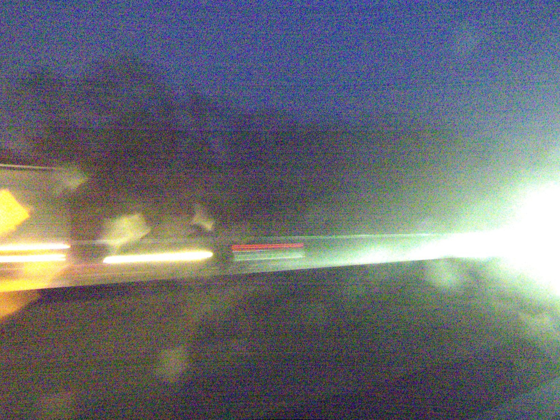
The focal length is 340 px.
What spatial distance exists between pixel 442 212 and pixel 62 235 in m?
55.1

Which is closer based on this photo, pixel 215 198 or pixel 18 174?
pixel 18 174

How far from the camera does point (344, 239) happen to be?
36649 mm

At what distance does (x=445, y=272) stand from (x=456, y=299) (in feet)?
1.16

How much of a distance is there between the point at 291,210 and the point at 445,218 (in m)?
26.7

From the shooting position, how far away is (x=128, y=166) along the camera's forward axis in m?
36.6

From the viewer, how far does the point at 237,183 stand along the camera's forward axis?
1434 inches

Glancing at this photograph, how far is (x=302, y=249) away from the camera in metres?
13.0

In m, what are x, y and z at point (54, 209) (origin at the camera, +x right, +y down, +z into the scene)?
(-8.07, -0.03, 12.58)

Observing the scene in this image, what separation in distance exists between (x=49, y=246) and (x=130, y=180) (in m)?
25.5

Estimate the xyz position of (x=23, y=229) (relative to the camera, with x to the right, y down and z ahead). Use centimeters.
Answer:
(-880, 63, 1213)

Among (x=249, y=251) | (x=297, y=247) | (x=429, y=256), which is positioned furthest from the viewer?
(x=297, y=247)

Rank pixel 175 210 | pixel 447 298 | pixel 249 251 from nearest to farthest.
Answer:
pixel 447 298 < pixel 249 251 < pixel 175 210

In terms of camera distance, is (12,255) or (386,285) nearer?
(386,285)

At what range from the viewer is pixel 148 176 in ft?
123

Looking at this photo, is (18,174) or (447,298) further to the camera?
(18,174)

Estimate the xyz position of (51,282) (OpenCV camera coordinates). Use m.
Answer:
(-8.06, 2.47, 12.44)

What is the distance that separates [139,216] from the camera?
32228 mm

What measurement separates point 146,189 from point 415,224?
1382 inches

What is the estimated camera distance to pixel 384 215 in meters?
48.3

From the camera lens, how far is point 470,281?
420cm

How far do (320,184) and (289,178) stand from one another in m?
6.15

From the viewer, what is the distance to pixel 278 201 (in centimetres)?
4093
